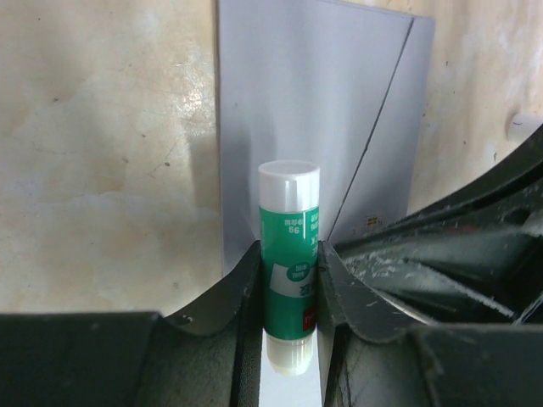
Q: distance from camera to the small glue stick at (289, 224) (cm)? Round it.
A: The small glue stick at (289, 224) sits about 11 centimeters away.
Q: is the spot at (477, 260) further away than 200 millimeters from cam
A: nope
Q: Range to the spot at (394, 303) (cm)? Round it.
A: Looks like 17 centimeters.
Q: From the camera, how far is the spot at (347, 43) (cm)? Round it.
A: The camera is 15 centimeters from the spot at (347, 43).
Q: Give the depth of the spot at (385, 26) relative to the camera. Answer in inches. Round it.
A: It's roughly 6 inches from the lens.
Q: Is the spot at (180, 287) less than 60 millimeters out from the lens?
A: nope
